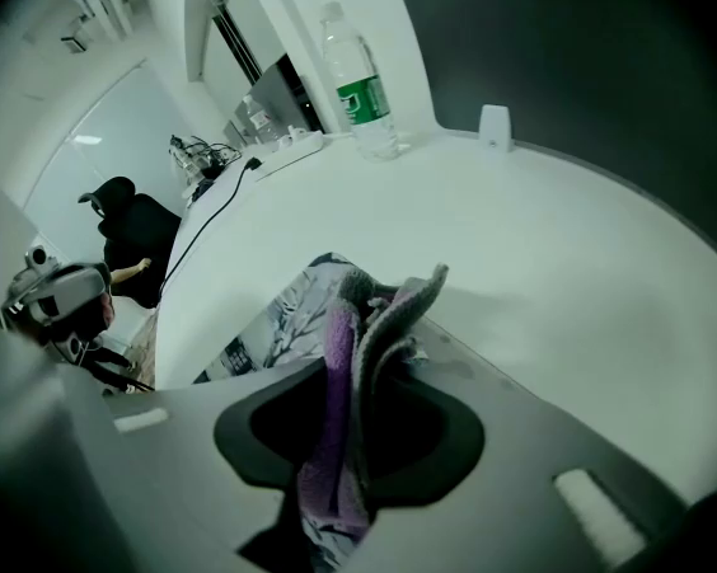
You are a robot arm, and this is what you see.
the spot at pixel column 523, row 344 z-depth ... 9.6 cm.
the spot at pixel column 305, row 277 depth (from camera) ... 18.5 cm.
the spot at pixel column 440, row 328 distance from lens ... 12.1 cm.
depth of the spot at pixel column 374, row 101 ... 17.6 cm.
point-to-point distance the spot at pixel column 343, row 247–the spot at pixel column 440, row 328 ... 11.8 cm.
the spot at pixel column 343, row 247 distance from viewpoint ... 18.9 cm.
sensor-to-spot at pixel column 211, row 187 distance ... 74.7 cm.
